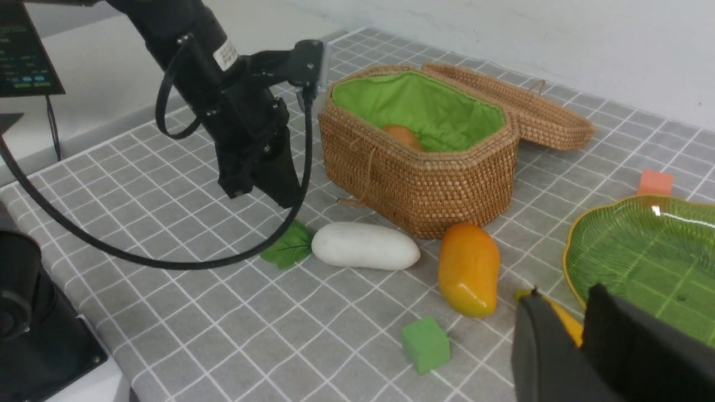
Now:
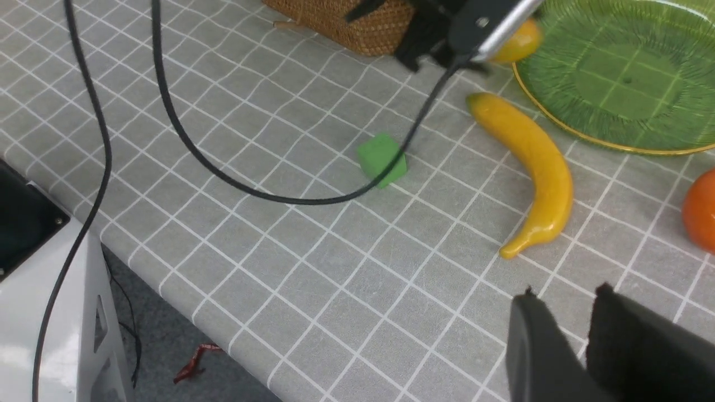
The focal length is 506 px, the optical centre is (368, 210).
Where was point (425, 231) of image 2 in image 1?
out of view
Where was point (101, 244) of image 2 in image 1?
[131, 390]
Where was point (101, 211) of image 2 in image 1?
[140, 355]
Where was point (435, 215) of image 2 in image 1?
out of view
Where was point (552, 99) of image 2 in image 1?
hidden
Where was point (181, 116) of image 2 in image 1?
[236, 271]
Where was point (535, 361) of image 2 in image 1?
on the gripper
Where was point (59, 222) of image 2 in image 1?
[96, 360]
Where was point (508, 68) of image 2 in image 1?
[558, 269]
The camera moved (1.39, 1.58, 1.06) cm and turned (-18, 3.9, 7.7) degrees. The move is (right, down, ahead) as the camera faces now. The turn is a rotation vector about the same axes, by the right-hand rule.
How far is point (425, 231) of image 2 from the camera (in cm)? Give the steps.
In image 1: out of view, so can't triangulate
Depth ≈ 47.8 cm
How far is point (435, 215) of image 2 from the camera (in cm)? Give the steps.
In image 1: out of view, so can't triangulate
Depth ≈ 48.6 cm
